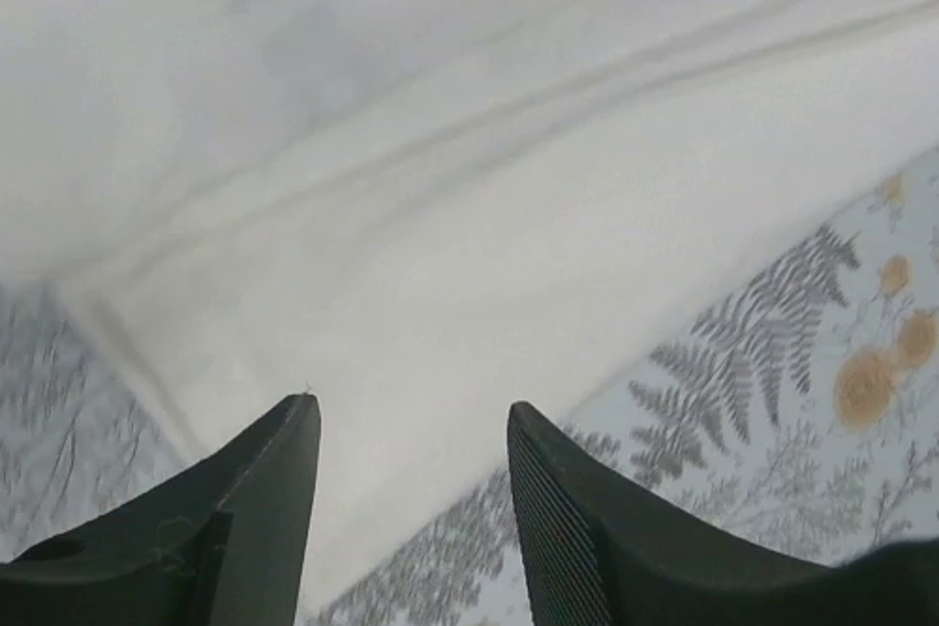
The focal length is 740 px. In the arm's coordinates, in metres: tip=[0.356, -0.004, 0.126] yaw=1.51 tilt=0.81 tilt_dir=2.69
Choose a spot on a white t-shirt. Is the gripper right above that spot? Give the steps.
White t-shirt: pixel (391, 151)
Where the gripper would land: (290, 335)
Gap right in the picture ~ 0.036 m
Gap up in the picture ~ 0.063 m
Picture right, in the arm's axes = (cos(yaw), sin(yaw)) = (cos(1.51), sin(1.51)) = (0.061, 0.998)
Picture up, in the arm's axes = (-sin(yaw), cos(yaw)) = (-0.998, 0.061)
Move = gap right * picture right + gap up * picture up = 0.036 * (0.061, 0.998) + 0.063 * (-0.998, 0.061) = (-0.061, 0.040) m
Goal = tip + move = (0.356, -0.004) + (-0.061, 0.040) = (0.295, 0.036) m
Distance to move = sqrt((-0.061)**2 + 0.040**2) = 0.073 m
Lined up (within 0.02 m)? 0.073 >= 0.02, so no
